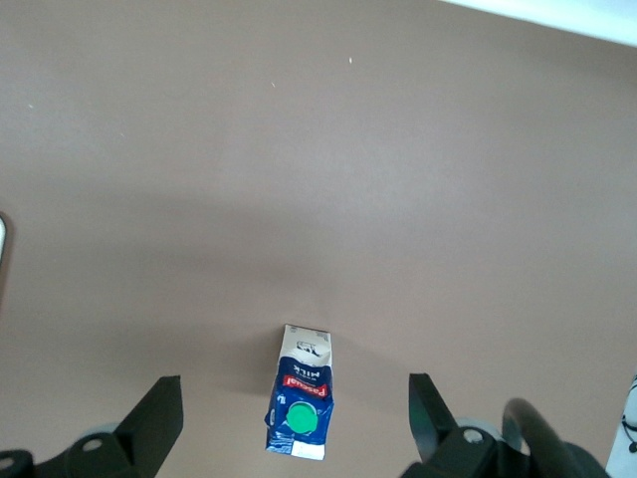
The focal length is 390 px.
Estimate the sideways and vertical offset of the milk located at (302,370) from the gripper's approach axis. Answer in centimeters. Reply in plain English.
Go 1.1cm to the left and 14.5cm down.
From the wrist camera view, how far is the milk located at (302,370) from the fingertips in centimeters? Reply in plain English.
About 34.7cm straight-line.
